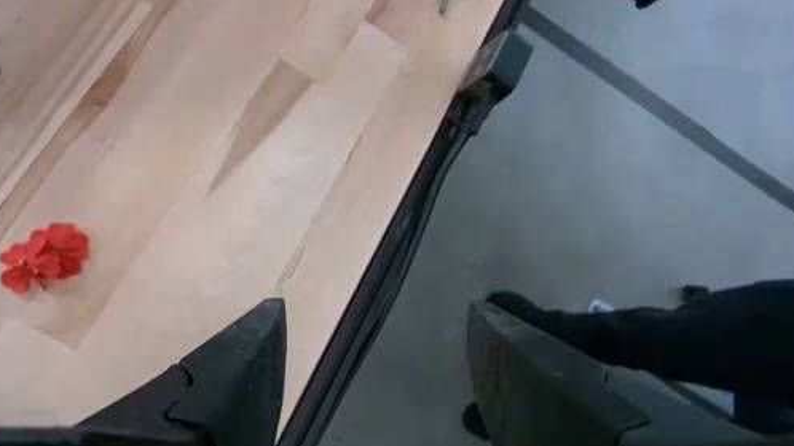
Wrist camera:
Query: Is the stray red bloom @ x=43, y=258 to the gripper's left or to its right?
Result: Left.
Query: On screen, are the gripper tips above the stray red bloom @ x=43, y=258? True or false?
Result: False.
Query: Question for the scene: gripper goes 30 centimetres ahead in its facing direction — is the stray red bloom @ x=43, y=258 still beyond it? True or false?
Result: False.
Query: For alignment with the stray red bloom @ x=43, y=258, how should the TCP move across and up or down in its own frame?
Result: 19.0 centimetres left, 6.4 centimetres down.
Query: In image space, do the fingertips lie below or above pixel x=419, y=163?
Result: Below.
